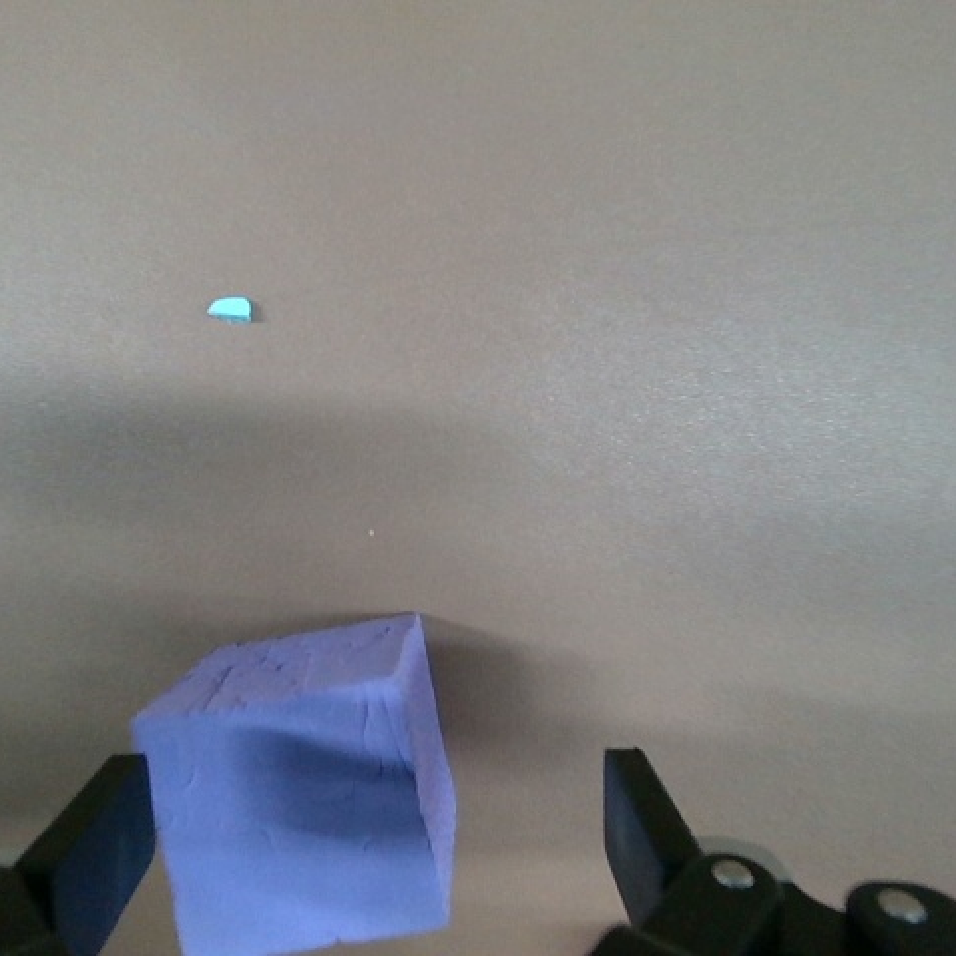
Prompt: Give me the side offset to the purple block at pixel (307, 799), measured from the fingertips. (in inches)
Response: 0.6in to the left

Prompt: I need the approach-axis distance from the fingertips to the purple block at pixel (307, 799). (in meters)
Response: 0.005m

